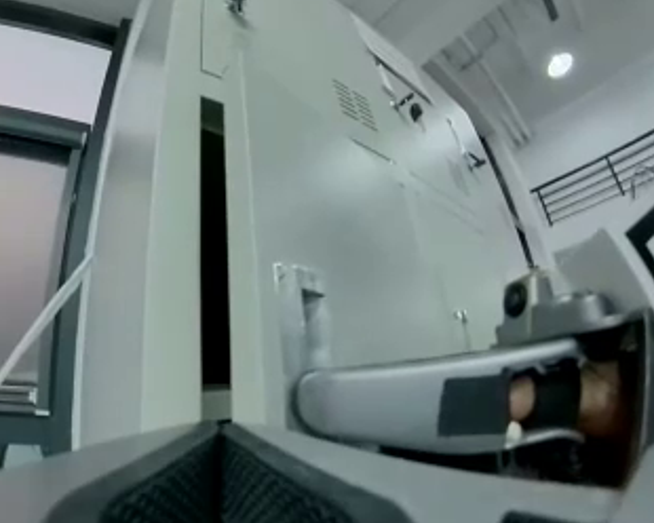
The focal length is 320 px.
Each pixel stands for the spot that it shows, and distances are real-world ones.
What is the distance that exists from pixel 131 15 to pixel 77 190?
0.861m

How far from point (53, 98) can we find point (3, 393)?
0.970 metres

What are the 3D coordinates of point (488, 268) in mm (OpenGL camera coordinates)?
(265, -11, -530)

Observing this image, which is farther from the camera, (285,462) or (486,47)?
(486,47)

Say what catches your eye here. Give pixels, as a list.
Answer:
- dark slit [209,254]

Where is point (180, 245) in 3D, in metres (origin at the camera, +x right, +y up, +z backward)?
(-0.078, 0.009, -0.159)

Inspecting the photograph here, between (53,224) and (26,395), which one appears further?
(53,224)

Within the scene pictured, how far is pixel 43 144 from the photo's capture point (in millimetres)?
661

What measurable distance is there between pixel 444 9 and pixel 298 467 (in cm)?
184.4

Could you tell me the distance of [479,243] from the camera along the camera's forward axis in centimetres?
53.8

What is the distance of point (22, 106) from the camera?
0.661 metres

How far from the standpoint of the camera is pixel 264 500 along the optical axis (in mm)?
77

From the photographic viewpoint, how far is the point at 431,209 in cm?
42.4

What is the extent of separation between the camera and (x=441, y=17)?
1365 mm

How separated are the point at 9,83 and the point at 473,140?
4.796 feet

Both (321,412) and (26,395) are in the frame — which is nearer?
(321,412)

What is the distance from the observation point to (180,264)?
0.156 m

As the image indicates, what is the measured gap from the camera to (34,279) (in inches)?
23.92
